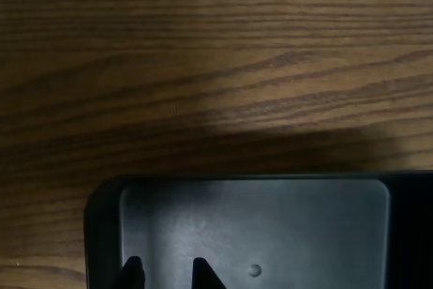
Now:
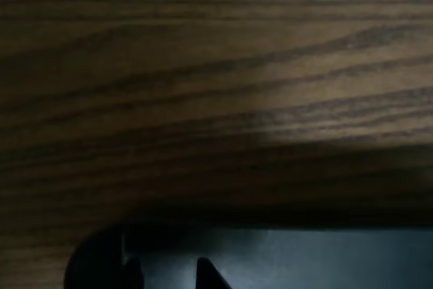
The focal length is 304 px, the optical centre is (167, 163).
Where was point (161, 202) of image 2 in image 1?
[146, 176]
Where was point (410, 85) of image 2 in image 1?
[313, 91]
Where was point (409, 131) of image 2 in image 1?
[315, 122]
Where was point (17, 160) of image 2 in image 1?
[42, 149]
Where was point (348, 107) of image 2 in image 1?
[273, 106]
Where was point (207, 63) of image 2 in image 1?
[175, 78]
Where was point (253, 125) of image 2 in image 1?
[208, 120]
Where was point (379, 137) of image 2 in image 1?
[296, 126]
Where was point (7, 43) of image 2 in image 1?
[36, 67]
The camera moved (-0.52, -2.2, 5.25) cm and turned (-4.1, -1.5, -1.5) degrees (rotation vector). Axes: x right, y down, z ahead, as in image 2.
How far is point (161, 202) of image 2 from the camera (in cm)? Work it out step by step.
Match in image 1: (146, 176)
Lens distortion: small
With the camera's turn undone = (146, 176) rotated by (4.1, 1.5, 1.5) degrees = (154, 154)
Shift in y = 154 - 202 = -48 px
Pixels from centre = 154 - 163 = -9 px
Depth = (focal length × move down - pixels from centre × move ahead) / shift = (304 × (-2.2) - (-9) × 5.25) / (-48) = (-668.8 - (-47.25)) / (-48) = -621.55 / (-48) = 12.9 cm
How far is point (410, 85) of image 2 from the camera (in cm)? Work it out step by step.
Match in image 1: (313, 91)
Lens distortion: small
With the camera's turn undone = (313, 91) rotated by (4.1, 1.5, 1.5) degrees = (328, 71)
Shift in x = 328 - 410 = -82 px
Pixels from centre = 328 - 167 = 161 px
Depth = (focal length × move right - pixels from centre × move ahead) / shift = (304 × (-0.52) - 161 × 5.25) / (-82) = (-158.08 - 845.25) / (-82) = -1003.33 / (-82) = 12.2 cm
